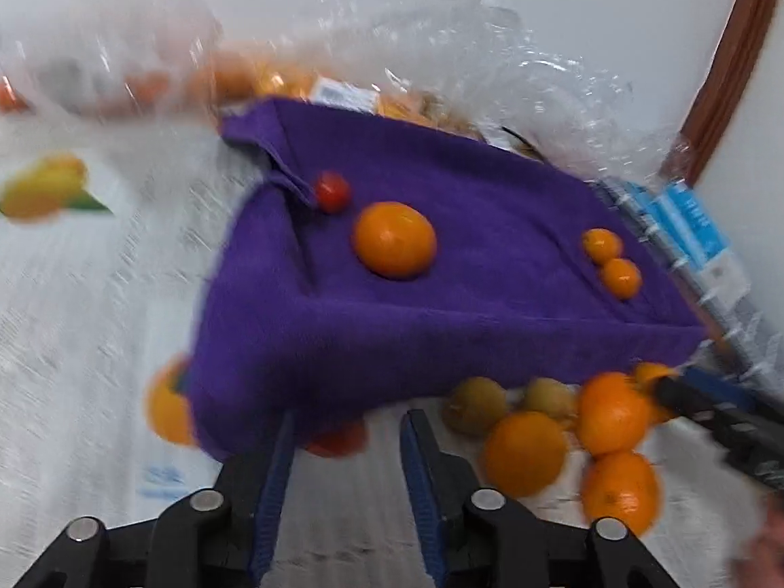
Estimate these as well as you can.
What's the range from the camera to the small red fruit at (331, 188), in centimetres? approx. 22.3 cm
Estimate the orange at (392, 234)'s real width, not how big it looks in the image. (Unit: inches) approx. 1.6 in
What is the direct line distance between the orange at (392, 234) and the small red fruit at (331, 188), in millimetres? approx. 54 mm
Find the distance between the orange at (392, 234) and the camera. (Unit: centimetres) approx. 19.2 cm
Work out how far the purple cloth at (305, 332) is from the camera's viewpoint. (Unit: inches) approx. 5.1 in
